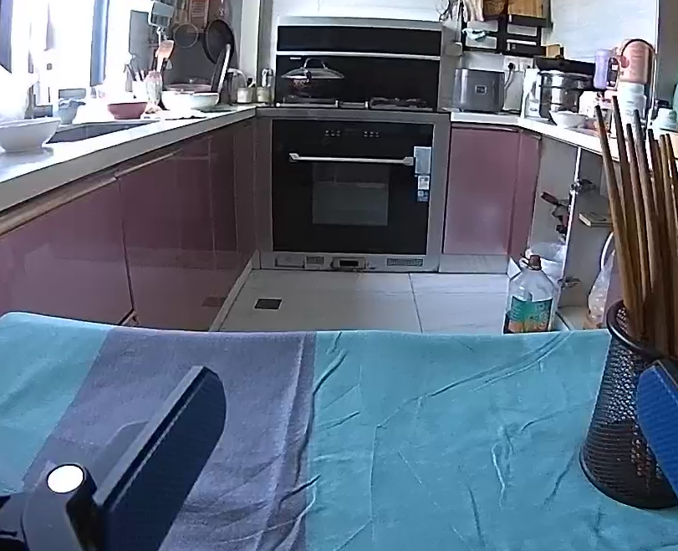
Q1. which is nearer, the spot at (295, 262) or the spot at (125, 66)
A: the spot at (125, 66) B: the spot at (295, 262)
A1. A: the spot at (125, 66)

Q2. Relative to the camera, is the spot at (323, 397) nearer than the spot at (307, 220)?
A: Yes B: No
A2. A: Yes

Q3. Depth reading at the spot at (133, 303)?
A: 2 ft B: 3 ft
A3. B: 3 ft

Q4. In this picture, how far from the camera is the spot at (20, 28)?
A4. 4 ft

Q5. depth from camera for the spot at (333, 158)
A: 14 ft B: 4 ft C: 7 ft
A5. C: 7 ft

